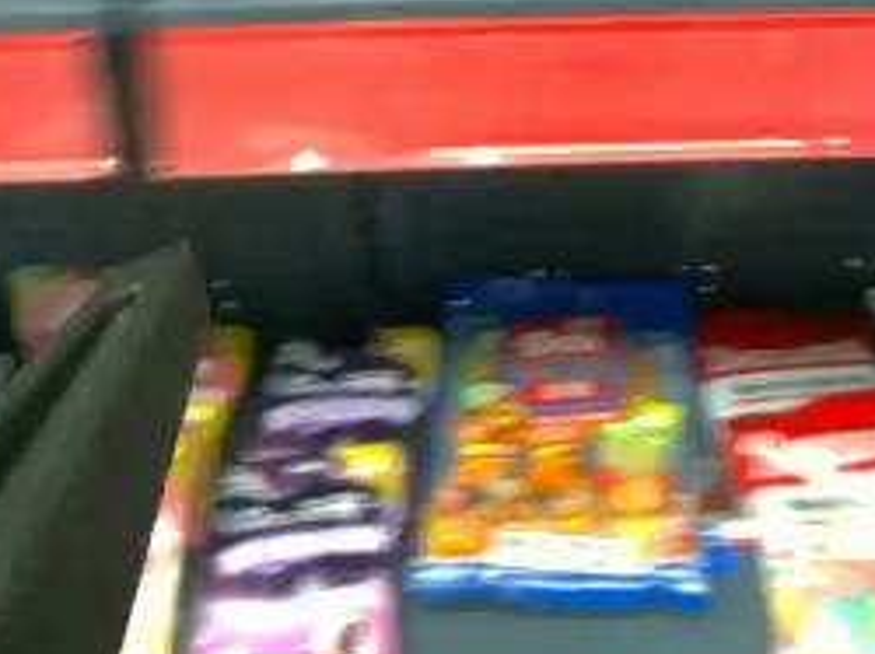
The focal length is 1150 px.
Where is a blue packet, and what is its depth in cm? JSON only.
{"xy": [565, 449], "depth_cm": 67.6}
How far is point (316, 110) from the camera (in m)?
0.32
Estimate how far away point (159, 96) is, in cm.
31.6
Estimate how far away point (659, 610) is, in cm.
63.5
